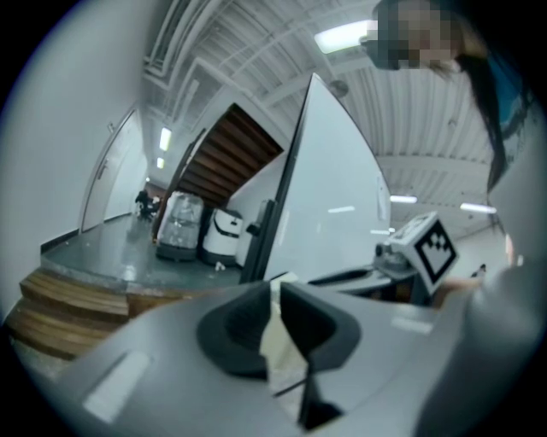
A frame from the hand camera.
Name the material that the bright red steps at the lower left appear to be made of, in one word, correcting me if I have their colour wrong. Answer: Brown
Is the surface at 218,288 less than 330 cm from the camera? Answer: Yes.
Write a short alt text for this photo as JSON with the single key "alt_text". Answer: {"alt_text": "Fisheye view from a gripper in an indoor space with a large white panel, a wooden staircase and a person with a blurred face at the upper right."}
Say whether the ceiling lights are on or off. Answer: switched on
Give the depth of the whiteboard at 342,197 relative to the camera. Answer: ~38 cm.
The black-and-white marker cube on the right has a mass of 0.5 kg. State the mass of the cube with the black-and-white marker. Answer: 0.5 kg
